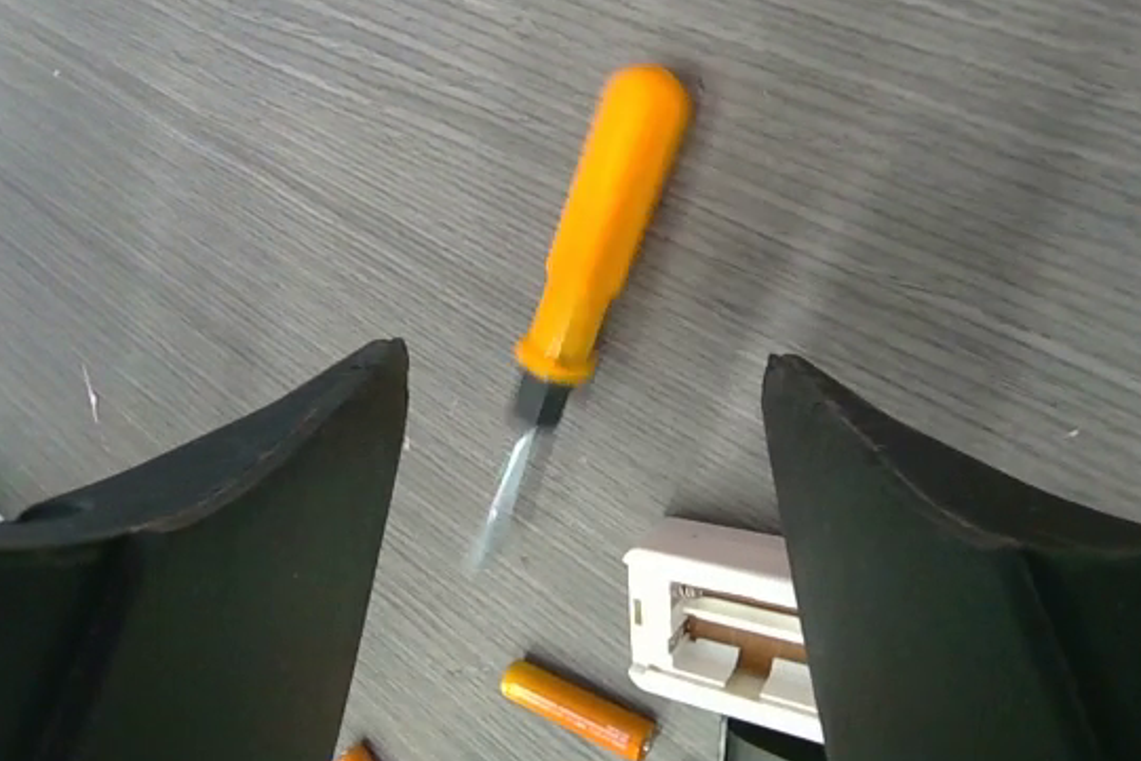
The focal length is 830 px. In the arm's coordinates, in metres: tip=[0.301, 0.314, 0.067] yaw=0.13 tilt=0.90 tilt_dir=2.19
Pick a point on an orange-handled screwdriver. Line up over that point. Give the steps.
Orange-handled screwdriver: at (606, 211)
Spot straight below the gripper: (693, 322)
Offset right in the picture ≈ -0.013 m
Offset up in the picture ≈ 0.026 m
Picture right, in the arm's axes = (cos(yaw), sin(yaw)) = (cos(0.13), sin(0.13)) = (0.992, 0.130)
Picture up, in the arm's axes = (-sin(yaw), cos(yaw)) = (-0.130, 0.992)
Move = offset right * picture right + offset up * picture up = -0.013 * (0.992, 0.130) + 0.026 * (-0.130, 0.992) = (-0.016, 0.024) m
New position = tip + move = (0.301, 0.314) + (-0.016, 0.024) = (0.285, 0.338) m
Length of the move = sqrt((-0.016)^2 + 0.024^2) = 0.029 m
Lined up to begin with (within 0.02 m)? 0.029 >= 0.02, so no
